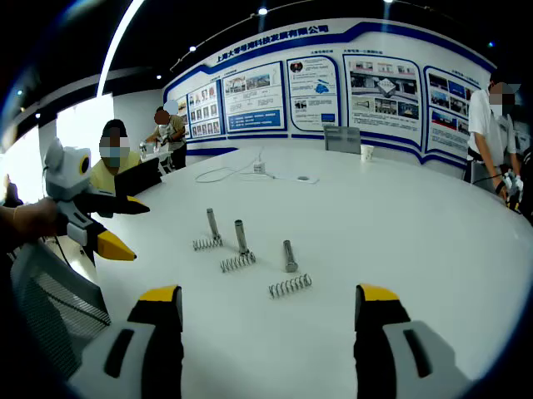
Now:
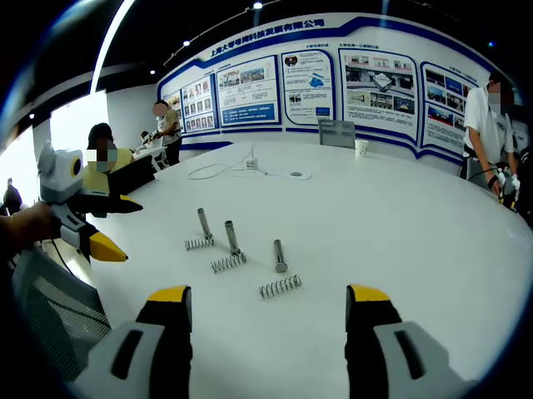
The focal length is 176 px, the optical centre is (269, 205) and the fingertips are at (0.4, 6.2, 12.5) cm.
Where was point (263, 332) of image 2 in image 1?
[272, 332]
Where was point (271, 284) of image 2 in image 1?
[281, 283]
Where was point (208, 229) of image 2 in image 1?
[216, 230]
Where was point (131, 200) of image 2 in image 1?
[138, 201]
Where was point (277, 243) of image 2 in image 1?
[287, 243]
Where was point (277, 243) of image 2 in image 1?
[286, 244]
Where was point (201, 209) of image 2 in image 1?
[211, 210]
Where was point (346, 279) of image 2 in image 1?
[355, 279]
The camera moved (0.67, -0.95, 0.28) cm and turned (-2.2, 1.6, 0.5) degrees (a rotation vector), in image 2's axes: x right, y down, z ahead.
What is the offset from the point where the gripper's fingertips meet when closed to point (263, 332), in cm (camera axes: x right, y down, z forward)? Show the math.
Match in image 1: (272, 332)
Lens distortion: too large to triangulate
Estimated depth: about 15.1 cm
Right of the camera: about -0.7 cm
Down from the camera: about 13.6 cm
From the fingertips = (right, down, depth) - fingertips = (-0.7, 13.6, 15.1) - (0.4, 6.2, 12.5) = (-1.1, 7.4, 2.6) cm
Between the fingers? no
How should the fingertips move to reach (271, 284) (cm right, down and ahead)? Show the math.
Match in image 1: (281, 283)
Lens distortion: small
With the camera's turn undone = (281, 283) rotated by (2.2, -1.6, -0.5) degrees = (277, 275)
Disparity in y = 275 - 284 = -9 px, too small to triangulate
Estimated depth: about 20.1 cm
Right of the camera: about 0.3 cm
Down from the camera: about 9.8 cm
From the fingertips = (right, down, depth) - fingertips = (0.3, 9.8, 20.1) - (0.4, 6.2, 12.5) = (-0.1, 3.6, 7.6) cm
Between the fingers? no
